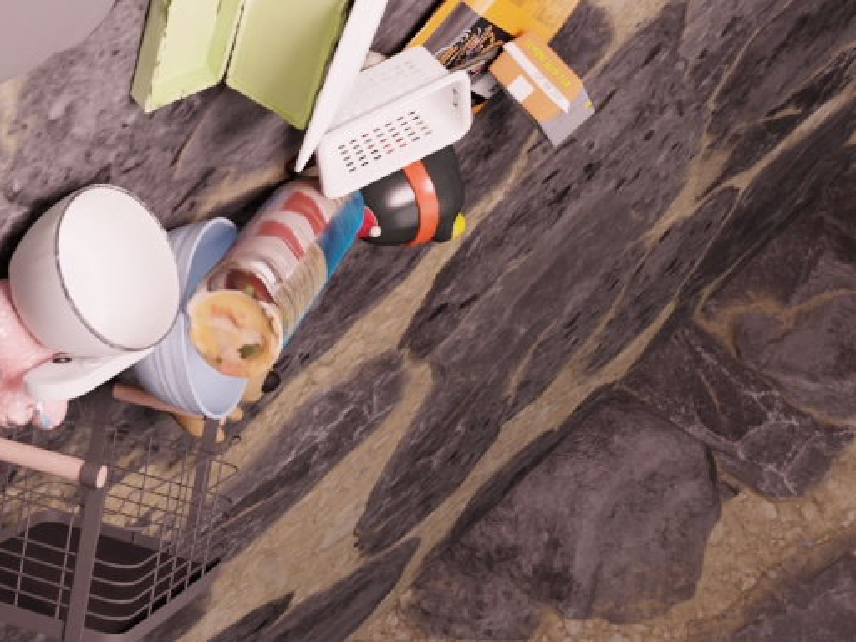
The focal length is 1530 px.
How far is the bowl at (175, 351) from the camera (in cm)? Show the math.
Opposite edges: (228, 218), (179, 408)
Actual size ~ 14.9 cm
Apparent size = sqrt((228 - 179)**2 + (408 - 218)**2) = 196 px
Distance = focal length * actual size / apparent size = 1530 * 14.9 / 196 = 116.3 cm
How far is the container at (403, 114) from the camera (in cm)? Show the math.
Opposite edges: (314, 155), (470, 79)
Actual size ~ 13.2 cm
Apparent size = sqrt((470 - 314)**2 + (155 - 79)**2) = 174 px
Distance = focal length * actual size / apparent size = 1530 * 13.2 / 174 = 116.1 cm
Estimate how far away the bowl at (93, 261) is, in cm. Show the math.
Opposite edges: (93, 184), (93, 358)
Actual size ~ 11.5 cm
Apparent size = 358 - 184 = 174 px
Distance = focal length * actual size / apparent size = 1530 * 11.5 / 174 = 101.1 cm
